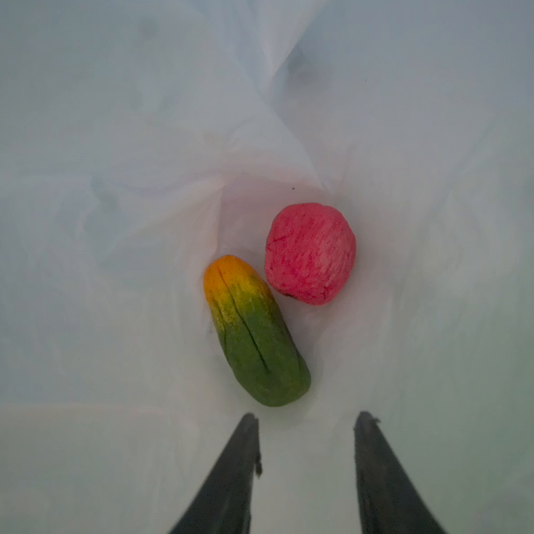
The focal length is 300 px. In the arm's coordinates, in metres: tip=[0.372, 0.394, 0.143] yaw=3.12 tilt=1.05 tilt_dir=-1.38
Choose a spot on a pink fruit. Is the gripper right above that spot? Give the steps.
Pink fruit: pixel (312, 239)
Going straight down, the gripper lands at: (366, 439)
Error right in the picture: about -0.014 m
Error up in the picture: about 0.113 m
Picture right, in the arm's axes = (cos(yaw), sin(yaw)) = (cos(3.12), sin(3.12)) = (-1.000, 0.022)
Picture up, in the arm's axes = (-sin(yaw), cos(yaw)) = (-0.022, -1.000)
Move = error right * picture right + error up * picture up = -0.014 * (-1.000, 0.022) + 0.113 * (-0.022, -1.000) = (0.012, -0.113) m
Goal = tip + move = (0.372, 0.394) + (0.012, -0.113) = (0.384, 0.281) m
Length of the move = sqrt(0.012^2 + (-0.113)^2) = 0.114 m
Lined up (within 0.02 m)? 0.114 >= 0.02, so no
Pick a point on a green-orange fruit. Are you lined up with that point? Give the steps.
Green-orange fruit: pixel (264, 359)
Going straight down, the gripper lands at: (366, 439)
Error right in the picture: about -0.060 m
Error up in the picture: about 0.046 m
Picture right, in the arm's axes = (cos(yaw), sin(yaw)) = (cos(3.12), sin(3.12)) = (-1.000, 0.022)
Picture up, in the arm's axes = (-sin(yaw), cos(yaw)) = (-0.022, -1.000)
Move = error right * picture right + error up * picture up = -0.060 * (-1.000, 0.022) + 0.046 * (-0.022, -1.000) = (0.059, -0.047) m
Goal = tip + move = (0.372, 0.394) + (0.059, -0.047) = (0.431, 0.347) m
Length of the move = sqrt(0.059^2 + (-0.047)^2) = 0.075 m
Lined up (within 0.02 m)? 0.075 >= 0.02, so no
